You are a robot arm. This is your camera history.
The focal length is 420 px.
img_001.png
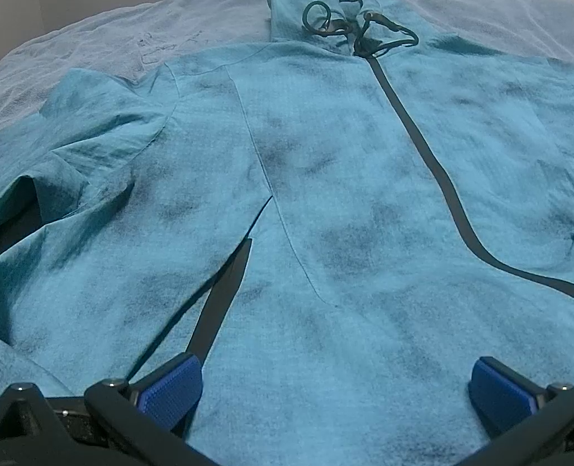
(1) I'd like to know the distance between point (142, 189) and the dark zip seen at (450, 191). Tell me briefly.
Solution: Estimated: 27.8 centimeters.
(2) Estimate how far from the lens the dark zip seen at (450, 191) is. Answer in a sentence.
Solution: It's about 35.3 centimeters away.
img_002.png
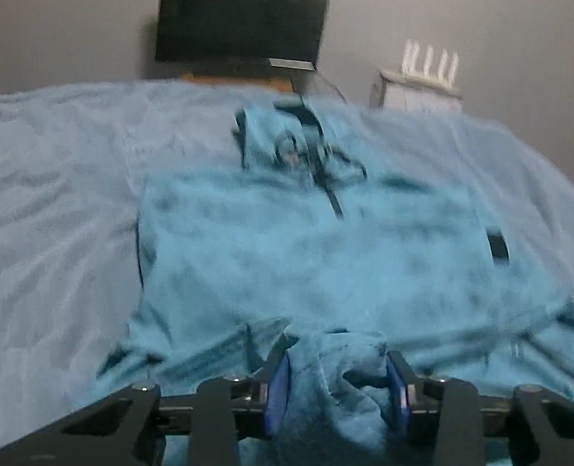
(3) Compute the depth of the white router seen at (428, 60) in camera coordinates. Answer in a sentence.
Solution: It's 201.1 centimeters away.
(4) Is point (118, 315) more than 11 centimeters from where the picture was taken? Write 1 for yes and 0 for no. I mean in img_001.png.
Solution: 1
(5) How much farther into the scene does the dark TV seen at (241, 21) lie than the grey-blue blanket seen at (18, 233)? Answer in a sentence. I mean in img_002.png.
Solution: My estimate is 127.6 centimeters.
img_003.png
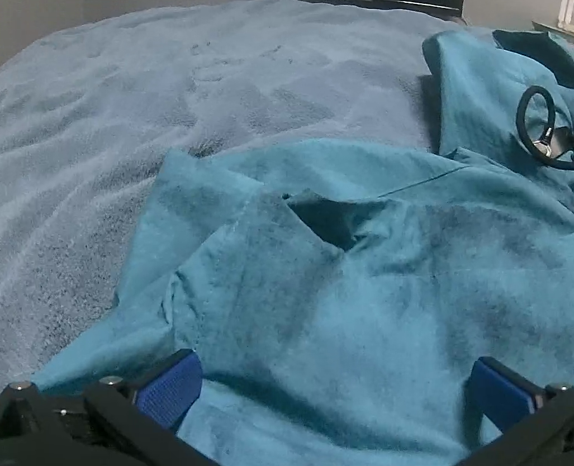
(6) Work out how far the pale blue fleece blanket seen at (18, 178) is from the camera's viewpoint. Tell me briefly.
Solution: Estimated at 25.2 centimeters.
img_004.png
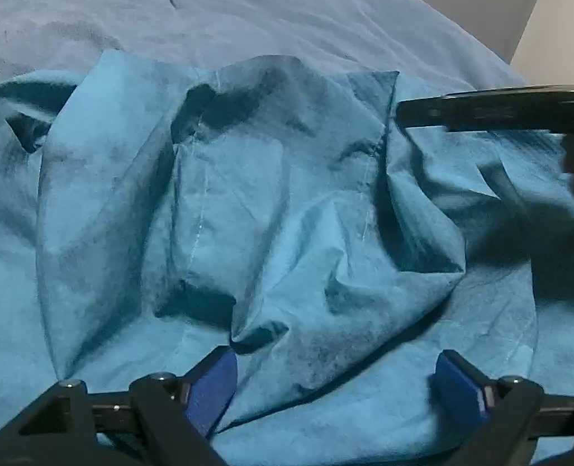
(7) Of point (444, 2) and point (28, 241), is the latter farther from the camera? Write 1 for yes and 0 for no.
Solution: 0
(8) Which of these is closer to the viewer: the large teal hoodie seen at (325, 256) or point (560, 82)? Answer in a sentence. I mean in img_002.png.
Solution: It looks like the large teal hoodie seen at (325, 256) is nearer.
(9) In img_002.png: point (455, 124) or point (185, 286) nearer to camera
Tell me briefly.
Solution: Closer: point (185, 286)
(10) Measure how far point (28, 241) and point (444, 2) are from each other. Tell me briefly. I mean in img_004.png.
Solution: About 253.2 centimeters apart.
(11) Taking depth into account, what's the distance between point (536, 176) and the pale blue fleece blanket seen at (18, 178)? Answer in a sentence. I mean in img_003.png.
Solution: It comes to 36.8 centimeters.
